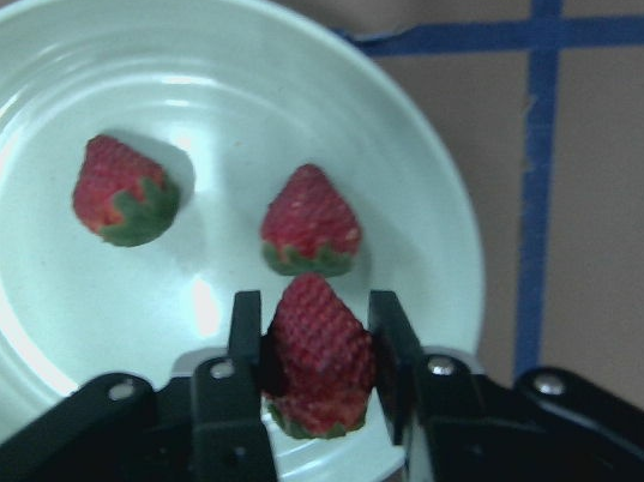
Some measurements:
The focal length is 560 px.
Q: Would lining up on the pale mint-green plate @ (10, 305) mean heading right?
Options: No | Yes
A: No
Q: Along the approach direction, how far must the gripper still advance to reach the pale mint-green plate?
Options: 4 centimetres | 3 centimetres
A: 4 centimetres
